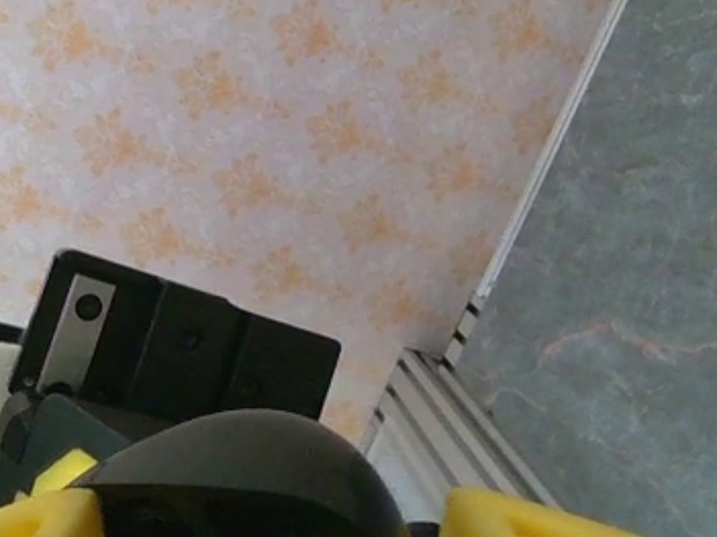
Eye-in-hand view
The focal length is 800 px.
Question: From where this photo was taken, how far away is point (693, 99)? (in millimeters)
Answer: About 564 millimeters

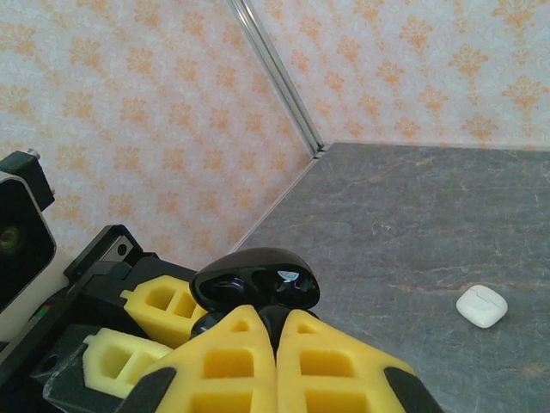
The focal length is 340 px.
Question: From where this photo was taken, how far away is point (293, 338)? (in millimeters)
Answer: About 75 millimeters

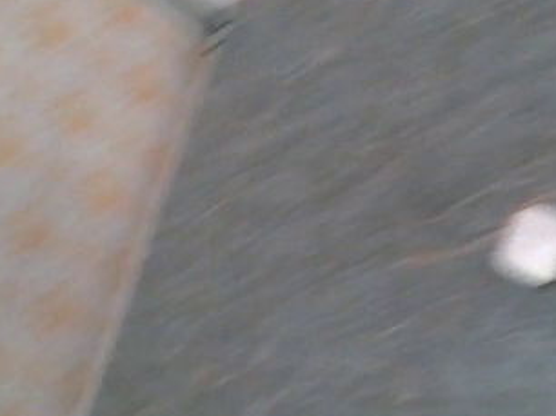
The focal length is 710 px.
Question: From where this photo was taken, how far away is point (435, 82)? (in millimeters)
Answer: About 573 millimeters

